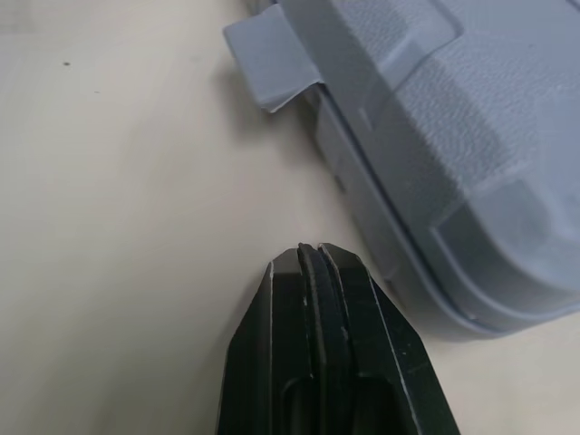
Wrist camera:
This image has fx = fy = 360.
For my depth test, please say which of pixel (202, 233) and pixel (476, 34) is the farther object.

pixel (202, 233)

How far is pixel (260, 263) from where the picture was taken?

approximately 93 millimetres

Which is at less depth: pixel (240, 265) or pixel (333, 307)?

pixel (333, 307)

In this picture, how far from the camera is pixel (303, 15)?

approximately 95 millimetres

how far is pixel (260, 263) from pixel (333, 307) in real life

approximately 32 millimetres

Range to pixel (536, 62)?

approximately 70 millimetres

